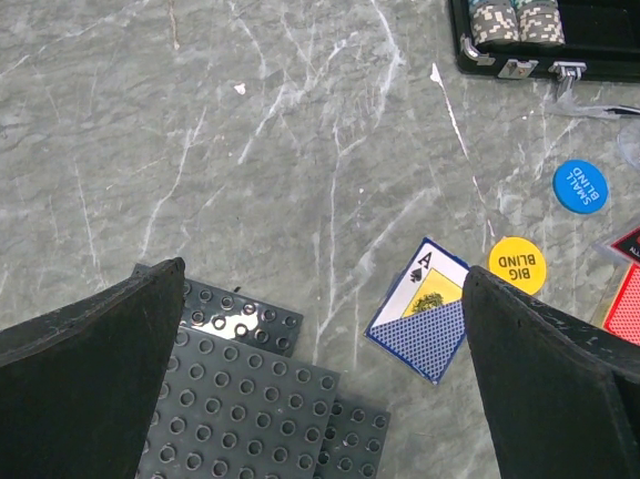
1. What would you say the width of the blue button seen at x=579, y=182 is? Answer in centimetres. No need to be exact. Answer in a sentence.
To fit around the blue button seen at x=579, y=182, the fingers should spread 5 cm.
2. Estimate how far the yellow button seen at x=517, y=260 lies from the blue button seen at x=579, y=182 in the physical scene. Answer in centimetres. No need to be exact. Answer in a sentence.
As the crow flies, the blue button seen at x=579, y=182 to the yellow button seen at x=517, y=260 is 10 cm.
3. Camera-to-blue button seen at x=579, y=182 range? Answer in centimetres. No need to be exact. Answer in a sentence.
The depth of the blue button seen at x=579, y=182 is 43 cm.
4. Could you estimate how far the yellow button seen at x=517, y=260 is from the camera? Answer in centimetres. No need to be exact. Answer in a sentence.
The distance from the camera to the yellow button seen at x=517, y=260 is 40 cm.
